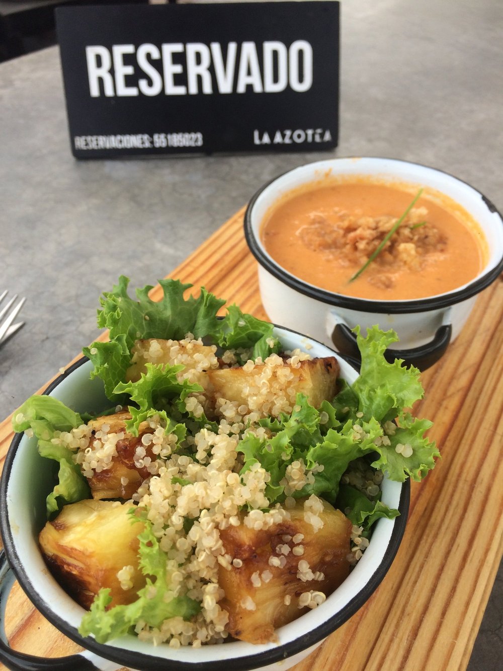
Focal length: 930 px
The camera sees the orange cream soup seen at x=373, y=205 at a depth of 17.2 inches.
As far as I can tell, the pineapple and quinoa salad seen at x=218, y=471 is 10.5 inches from the camera.
Looking at the frilly lettuce seen at x=169, y=326 and the green chive garnish seen at x=387, y=237, what sits nearer the lens is the frilly lettuce.
Relative to the camera, the bowl handle seen at x=390, y=355 sits at a depth of 13.7 inches.
From the camera's viewpoint, the farther of the surface at x=270, y=51 and the roasted pineapple chunk seen at x=288, y=580 is the surface at x=270, y=51.
The camera sees the surface at x=20, y=520 at a depth of 10.5 inches.
The camera is separated from the surface at x=236, y=417 by 11.2 inches.
